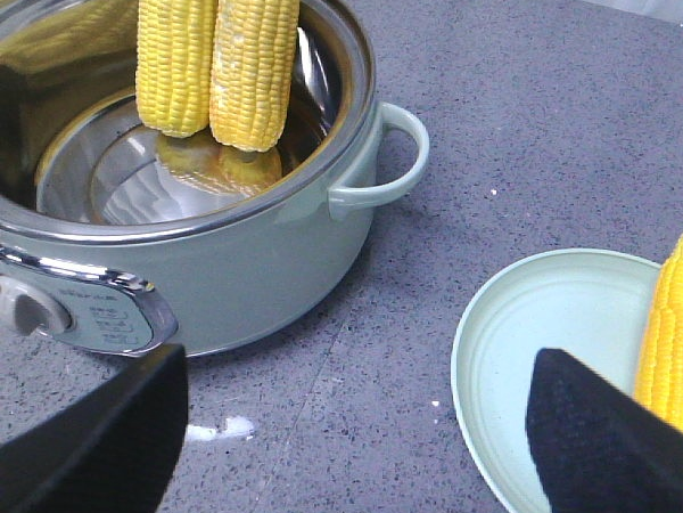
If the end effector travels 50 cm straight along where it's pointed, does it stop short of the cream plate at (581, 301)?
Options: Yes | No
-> No
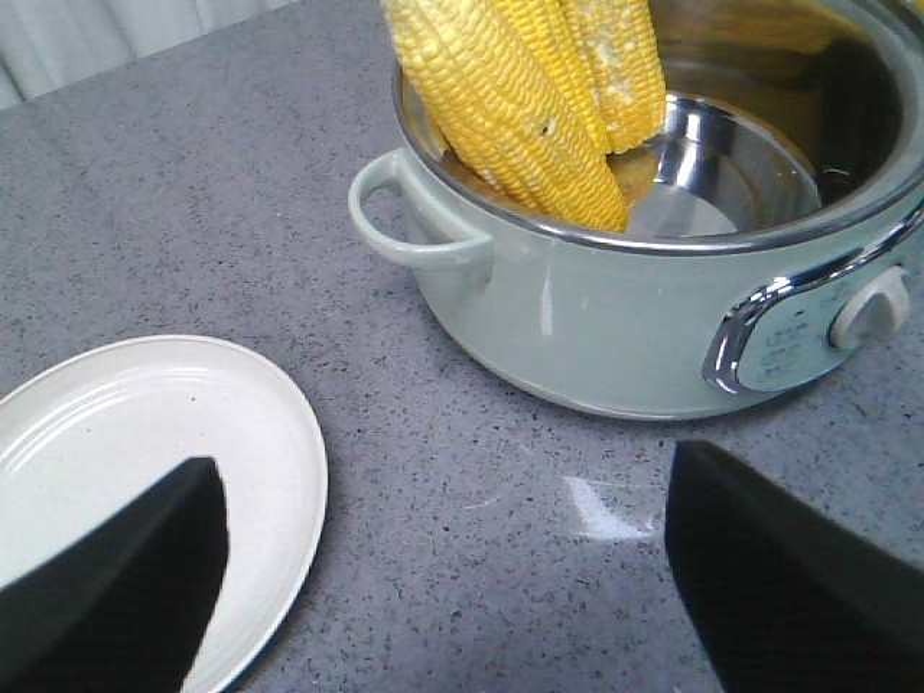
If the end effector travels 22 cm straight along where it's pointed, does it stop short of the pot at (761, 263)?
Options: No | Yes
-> No
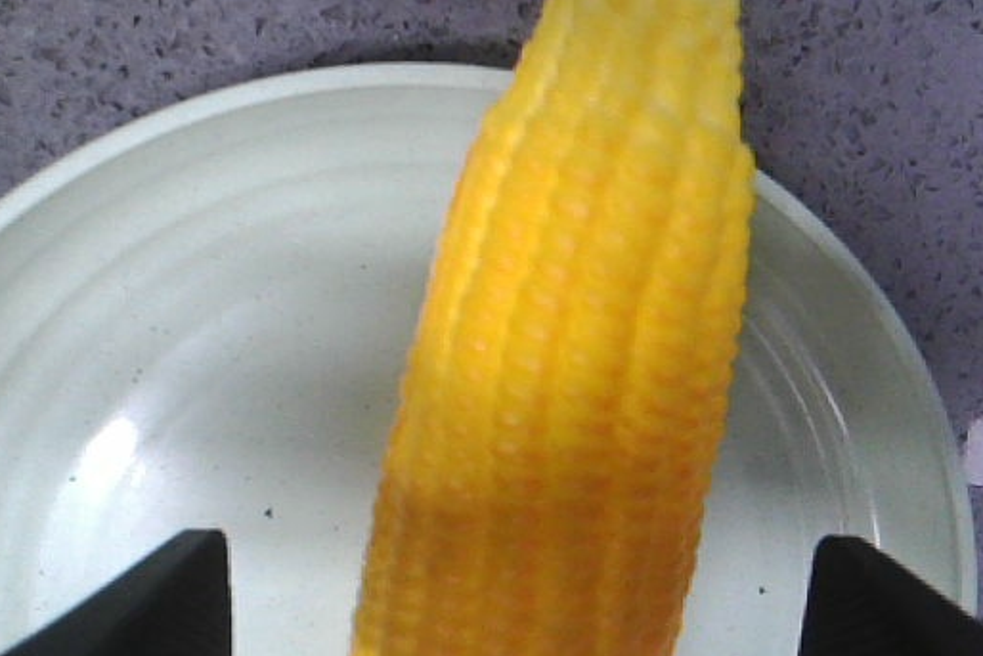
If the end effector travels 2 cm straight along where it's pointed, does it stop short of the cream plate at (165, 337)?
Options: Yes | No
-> Yes
